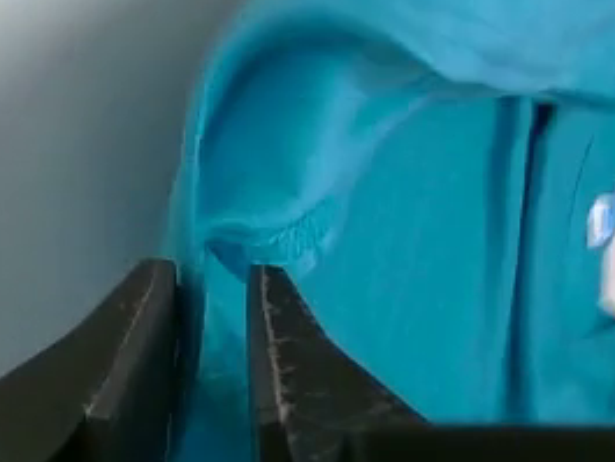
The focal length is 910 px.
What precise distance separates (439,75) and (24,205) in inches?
5.01

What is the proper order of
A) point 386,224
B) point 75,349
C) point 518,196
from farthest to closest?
point 518,196 > point 386,224 > point 75,349

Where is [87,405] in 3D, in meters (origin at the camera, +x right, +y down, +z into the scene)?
(-0.021, 0.017, 0.087)

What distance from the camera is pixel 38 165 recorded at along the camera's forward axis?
0.725ft

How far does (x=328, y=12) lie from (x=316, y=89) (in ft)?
0.066

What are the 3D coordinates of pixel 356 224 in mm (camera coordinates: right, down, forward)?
(17, -3, 334)

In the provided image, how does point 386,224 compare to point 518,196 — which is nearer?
point 386,224

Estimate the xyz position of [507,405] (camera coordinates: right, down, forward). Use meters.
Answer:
(0.102, 0.089, 0.485)

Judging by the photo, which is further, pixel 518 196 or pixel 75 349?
pixel 518 196

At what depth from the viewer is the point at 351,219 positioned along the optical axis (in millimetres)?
329

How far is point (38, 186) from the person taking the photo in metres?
0.222

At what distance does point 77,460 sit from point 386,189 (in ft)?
0.930

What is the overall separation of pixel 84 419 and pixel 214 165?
0.140 m

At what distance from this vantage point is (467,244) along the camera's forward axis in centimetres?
41.7

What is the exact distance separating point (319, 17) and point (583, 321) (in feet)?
1.235

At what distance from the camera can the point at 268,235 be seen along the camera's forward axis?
23.3 cm

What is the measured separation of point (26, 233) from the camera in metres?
0.223

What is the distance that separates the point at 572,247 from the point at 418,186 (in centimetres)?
17.2

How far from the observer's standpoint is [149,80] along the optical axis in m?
0.245

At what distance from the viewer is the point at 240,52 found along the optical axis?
21.4 cm

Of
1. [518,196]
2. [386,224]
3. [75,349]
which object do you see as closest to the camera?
[75,349]

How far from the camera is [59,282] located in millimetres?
235
